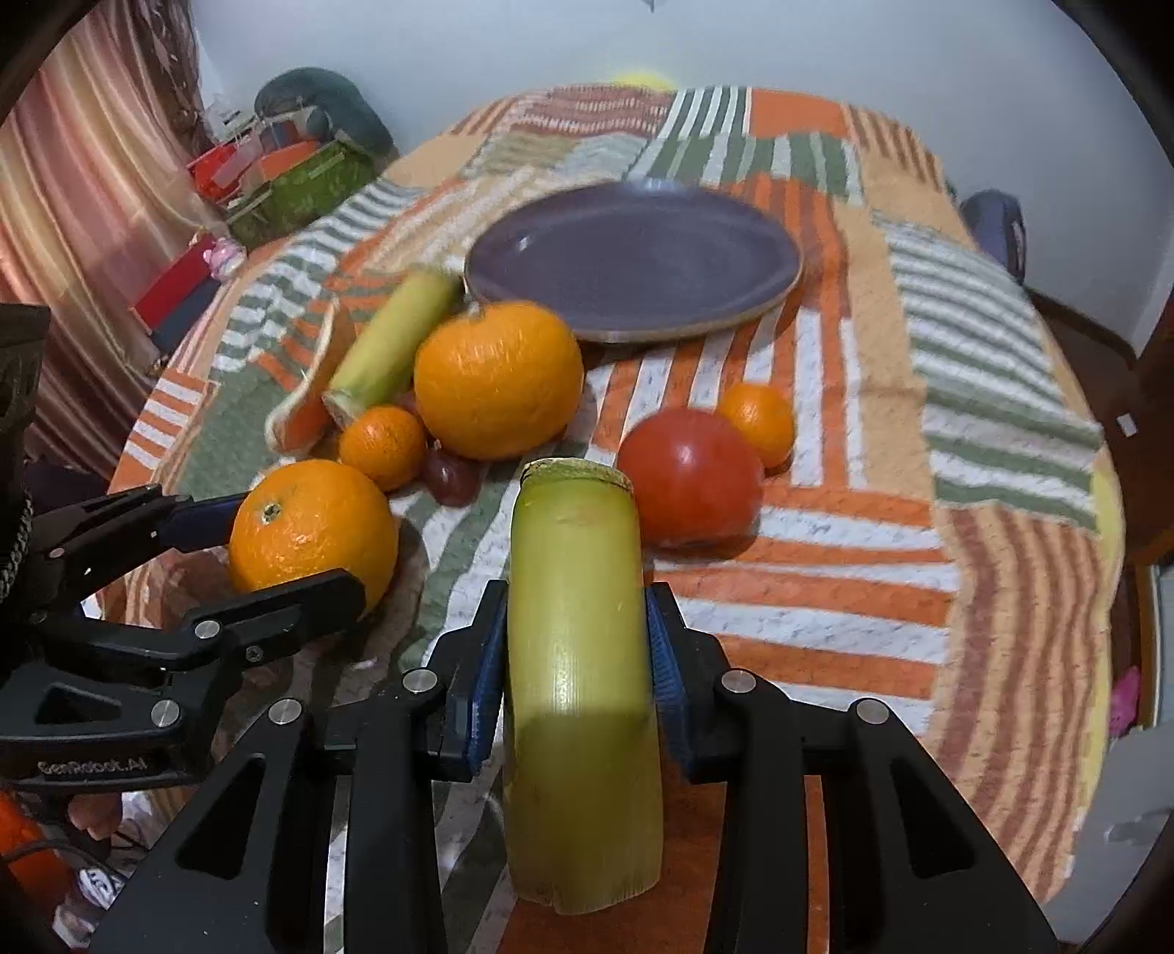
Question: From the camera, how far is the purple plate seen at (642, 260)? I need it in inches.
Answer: Roughly 9.4 in from the viewpoint.

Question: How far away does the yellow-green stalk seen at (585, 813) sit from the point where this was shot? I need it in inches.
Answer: It's roughly 2.9 in from the lens.

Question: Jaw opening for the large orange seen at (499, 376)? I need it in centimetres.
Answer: Just about 6.4 cm.

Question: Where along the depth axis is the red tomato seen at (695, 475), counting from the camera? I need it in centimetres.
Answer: About 13.0 cm from the camera.

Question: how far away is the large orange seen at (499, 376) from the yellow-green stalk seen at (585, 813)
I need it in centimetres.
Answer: ~13.0 cm

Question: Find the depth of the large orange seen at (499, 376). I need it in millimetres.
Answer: Maybe 149 mm.

